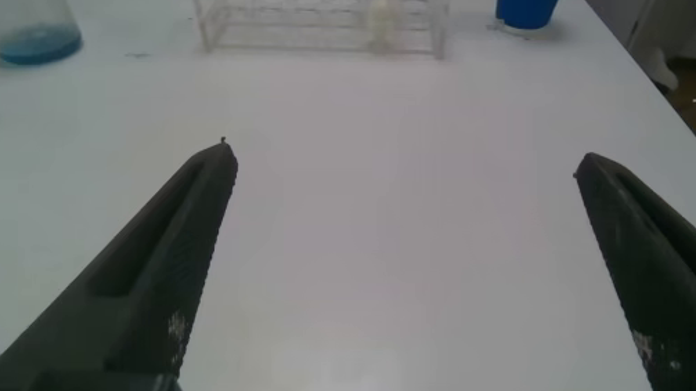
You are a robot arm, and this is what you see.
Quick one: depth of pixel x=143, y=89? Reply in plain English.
The distance from the camera to pixel x=143, y=89 is 39.9 centimeters.
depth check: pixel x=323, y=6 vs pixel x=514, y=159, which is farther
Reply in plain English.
Of pixel x=323, y=6 and pixel x=514, y=159, the one sitting further away is pixel x=323, y=6.
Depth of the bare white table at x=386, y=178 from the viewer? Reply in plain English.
The camera sees the bare white table at x=386, y=178 at a depth of 31.9 centimeters.
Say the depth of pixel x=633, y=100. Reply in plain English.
The distance between the lens and pixel x=633, y=100 is 38.7 centimeters.
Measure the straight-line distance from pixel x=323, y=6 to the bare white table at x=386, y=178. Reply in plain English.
The distance from pixel x=323, y=6 to the bare white table at x=386, y=178 is 20.1 centimeters.
